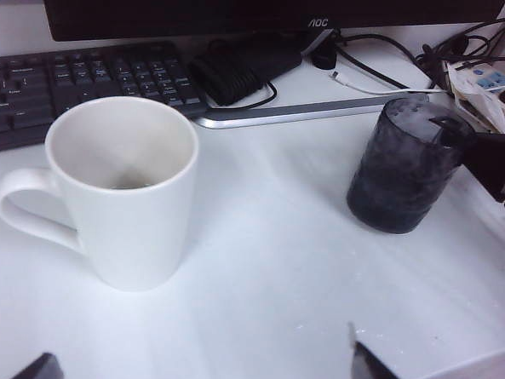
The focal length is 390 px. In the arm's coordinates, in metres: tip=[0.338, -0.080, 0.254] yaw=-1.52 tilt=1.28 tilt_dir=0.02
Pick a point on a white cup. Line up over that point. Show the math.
White cup: pixel (126, 192)
Spot straight below the gripper: below the picture
Gap right in the picture ≈ -0.045 m
Gap up in the picture ≈ 0.104 m
Picture right, in the arm's axes = (cos(yaw), sin(yaw)) = (cos(-1.52), sin(-1.52)) = (0.051, -0.999)
Picture up, in the arm's axes = (-sin(yaw), cos(yaw)) = (0.999, 0.051)
Move = gap right × picture right + gap up × picture up = -0.045 × (0.051, -0.999) + 0.104 × (0.999, 0.051) = (0.102, 0.050) m
Goal = tip + move = (0.338, -0.080) + (0.102, 0.050) = (0.440, -0.030) m
Length of the move = √(0.102² + 0.050²) = 0.114 m
Lined up before the move (within 0.02 m)? 0.114 ≥ 0.02, so no
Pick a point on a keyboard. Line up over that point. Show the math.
Keyboard: pixel (71, 85)
Spot straight below the gripper: below the picture
Gap right in the picture ≈ -0.152 m
Gap up in the picture ≈ 0.323 m
Picture right, in the arm's axes = (cos(yaw), sin(yaw)) = (cos(-1.52), sin(-1.52)) = (0.051, -0.999)
Picture up, in the arm's axes = (-sin(yaw), cos(yaw)) = (0.999, 0.051)
Move = gap right × picture right + gap up × picture up = -0.152 × (0.051, -0.999) + 0.323 × (0.999, 0.051) = (0.315, 0.168) m
Goal = tip + move = (0.338, -0.080) + (0.315, 0.168) = (0.653, 0.088) m
Length of the move = √(0.315² + 0.168²) = 0.357 m
Lined up before the move (within 0.02 m)? 0.357 ≥ 0.02, so no
